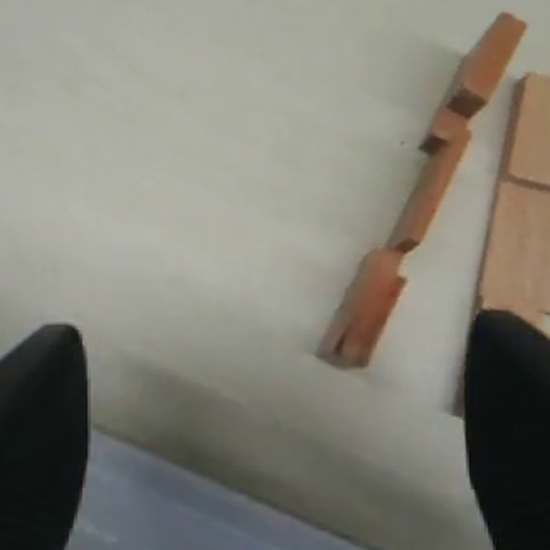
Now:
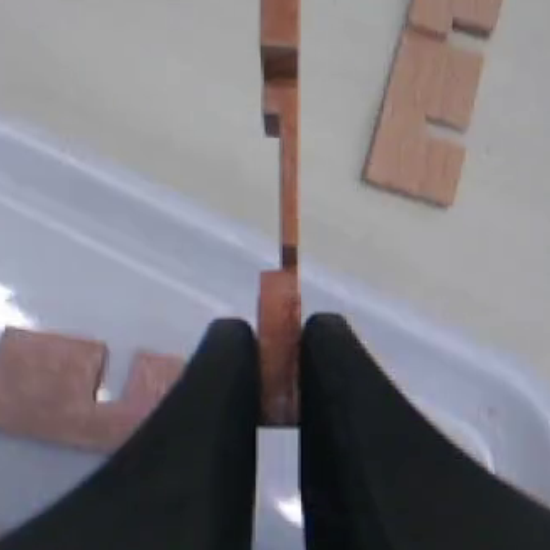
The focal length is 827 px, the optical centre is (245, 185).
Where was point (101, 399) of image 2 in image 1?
out of view
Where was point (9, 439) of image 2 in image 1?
out of view
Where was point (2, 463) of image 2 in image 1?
out of view
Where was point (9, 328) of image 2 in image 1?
out of view
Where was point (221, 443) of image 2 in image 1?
on the gripper
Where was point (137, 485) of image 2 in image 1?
on the gripper
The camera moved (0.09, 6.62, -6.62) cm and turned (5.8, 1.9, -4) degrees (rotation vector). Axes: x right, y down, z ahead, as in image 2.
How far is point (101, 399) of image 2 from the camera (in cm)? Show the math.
In image 1: out of view, so can't triangulate
Depth by eye ≈ 20.3 cm
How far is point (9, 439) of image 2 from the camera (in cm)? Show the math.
In image 1: out of view, so can't triangulate
Depth by eye ≈ 20.1 cm
